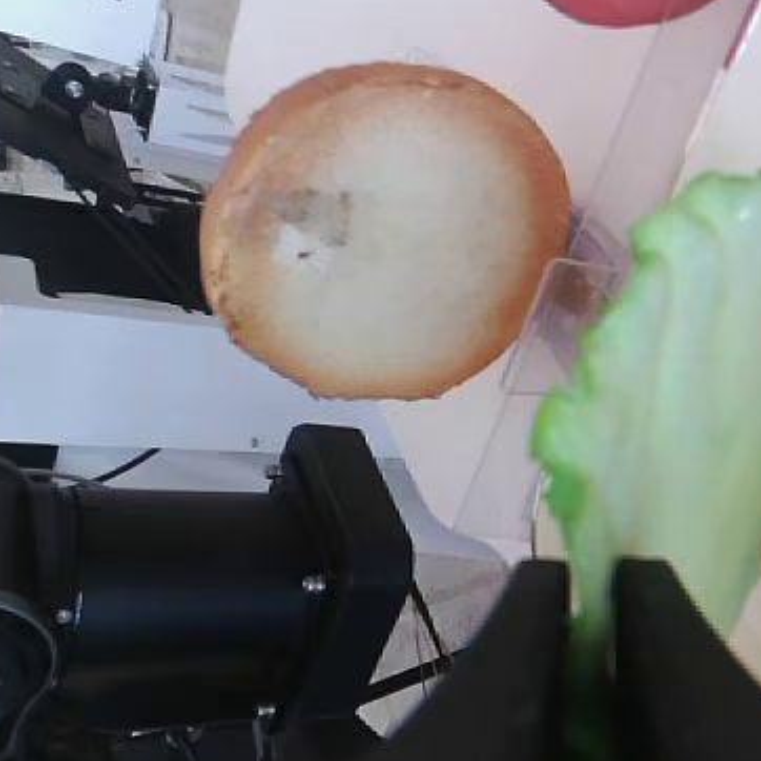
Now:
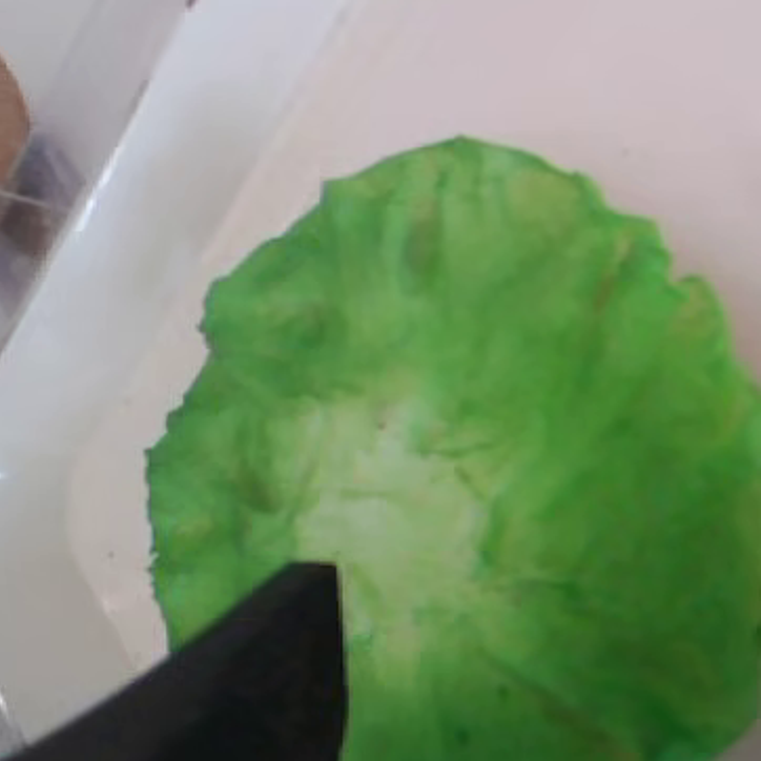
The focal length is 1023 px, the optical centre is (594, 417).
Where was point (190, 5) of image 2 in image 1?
[727, 65]
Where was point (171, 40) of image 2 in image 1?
[712, 98]
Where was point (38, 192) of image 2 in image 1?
[583, 256]
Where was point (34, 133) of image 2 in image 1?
[571, 204]
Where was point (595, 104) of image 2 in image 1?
out of view
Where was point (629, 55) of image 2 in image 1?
out of view
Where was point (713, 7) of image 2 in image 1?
out of view
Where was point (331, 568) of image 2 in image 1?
on the gripper
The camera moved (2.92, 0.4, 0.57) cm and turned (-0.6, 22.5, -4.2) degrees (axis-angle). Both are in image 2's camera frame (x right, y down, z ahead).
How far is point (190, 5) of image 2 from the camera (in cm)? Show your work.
Same point in image 1: (727, 65)
Lens distortion: small
Without the rotation = (727, 65) rotated by (0.6, -22.5, 4.2) degrees = (345, 41)
Shift in x = 345 − 190 = 155 px
Pixels from centre = 345 − 594 = -249 px
Depth = (focal length × move right − pixels from centre × move ahead) / shift = (1023 × 2.92 − (-249) × 0.57) / 155 = (2987.16 − (-141.93)) / 155 = 3129.09 / 155 = 20.2 cm
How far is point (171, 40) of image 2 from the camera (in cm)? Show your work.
Same point in image 1: (712, 98)
Lens distortion: small
Without the rotation = (712, 98) rotated by (0.6, -22.5, 4.2) degrees = (327, 71)
Shift in x = 327 − 171 = 156 px
Pixels from centre = 327 − 594 = -267 px
Depth = (focal length × move right − pixels from centre × move ahead) / shift = (1023 × 2.92 − (-267) × 0.57) / 156 = (2987.16 − (-152.19)) / 156 = 3139.35 / 156 = 20.1 cm
